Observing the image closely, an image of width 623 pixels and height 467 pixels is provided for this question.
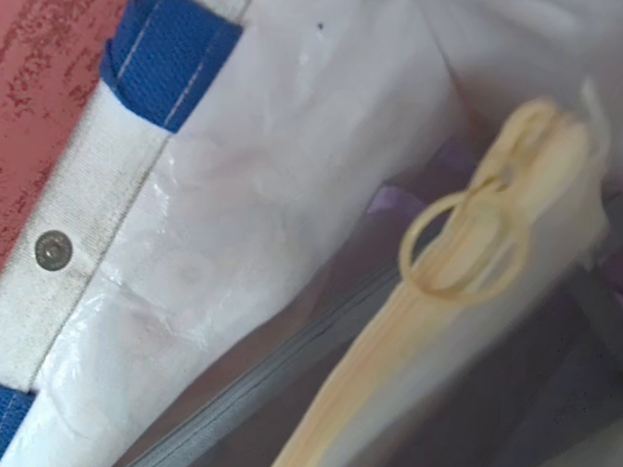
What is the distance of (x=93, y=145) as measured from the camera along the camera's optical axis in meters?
0.17

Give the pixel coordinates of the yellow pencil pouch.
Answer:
[414, 339]

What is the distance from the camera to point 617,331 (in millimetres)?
265

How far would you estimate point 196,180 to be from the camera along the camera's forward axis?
7.74 inches

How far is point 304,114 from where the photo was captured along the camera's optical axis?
212 millimetres

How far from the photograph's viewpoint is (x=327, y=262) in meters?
0.27

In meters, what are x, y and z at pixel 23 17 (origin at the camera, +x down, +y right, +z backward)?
(-0.088, -0.122, -0.211)

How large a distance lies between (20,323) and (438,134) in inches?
7.77

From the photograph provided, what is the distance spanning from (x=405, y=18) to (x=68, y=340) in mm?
167

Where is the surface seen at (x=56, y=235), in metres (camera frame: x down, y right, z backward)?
(0.000, -0.089, -0.174)

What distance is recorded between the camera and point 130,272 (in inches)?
7.61

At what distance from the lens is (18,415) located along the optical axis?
18.1 cm

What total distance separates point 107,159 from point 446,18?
0.428 feet

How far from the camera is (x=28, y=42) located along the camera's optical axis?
22.0cm

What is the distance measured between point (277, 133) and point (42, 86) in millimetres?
121
